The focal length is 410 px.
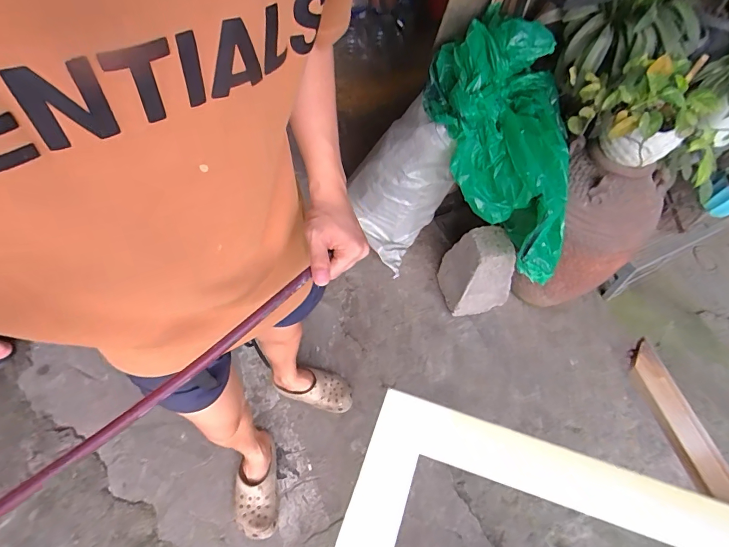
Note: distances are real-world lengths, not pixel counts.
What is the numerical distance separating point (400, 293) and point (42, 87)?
4.403 feet

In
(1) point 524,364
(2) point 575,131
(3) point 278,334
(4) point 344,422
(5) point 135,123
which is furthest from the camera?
(1) point 524,364

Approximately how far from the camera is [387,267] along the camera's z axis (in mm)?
1540

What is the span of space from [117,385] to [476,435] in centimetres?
134.5

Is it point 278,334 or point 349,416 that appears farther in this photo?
point 349,416

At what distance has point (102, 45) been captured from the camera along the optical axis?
0.206m

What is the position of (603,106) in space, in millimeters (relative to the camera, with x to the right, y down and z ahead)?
(564, -393, 948)

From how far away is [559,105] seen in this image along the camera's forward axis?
111.7 centimetres

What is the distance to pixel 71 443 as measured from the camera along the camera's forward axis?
1210mm

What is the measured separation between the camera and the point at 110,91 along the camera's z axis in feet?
0.730

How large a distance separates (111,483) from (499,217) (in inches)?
50.38

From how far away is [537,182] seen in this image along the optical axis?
1032 millimetres

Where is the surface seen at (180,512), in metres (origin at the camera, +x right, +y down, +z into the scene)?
(-0.488, 0.637, 1.120)

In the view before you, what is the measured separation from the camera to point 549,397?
132.7 centimetres

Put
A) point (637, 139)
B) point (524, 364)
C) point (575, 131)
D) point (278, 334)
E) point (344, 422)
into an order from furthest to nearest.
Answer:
point (524, 364)
point (344, 422)
point (575, 131)
point (637, 139)
point (278, 334)

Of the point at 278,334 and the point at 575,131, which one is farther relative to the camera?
the point at 575,131

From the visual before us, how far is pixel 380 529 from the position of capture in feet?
0.959

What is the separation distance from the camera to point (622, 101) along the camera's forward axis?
92.3 centimetres

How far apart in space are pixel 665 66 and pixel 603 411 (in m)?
1.030

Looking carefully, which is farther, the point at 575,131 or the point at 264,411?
the point at 264,411

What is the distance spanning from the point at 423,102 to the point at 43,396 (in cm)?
142.1

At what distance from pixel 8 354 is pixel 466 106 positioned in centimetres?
155.2

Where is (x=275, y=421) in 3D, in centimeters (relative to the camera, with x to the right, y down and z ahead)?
(-26.3, 44.3, 124.4)
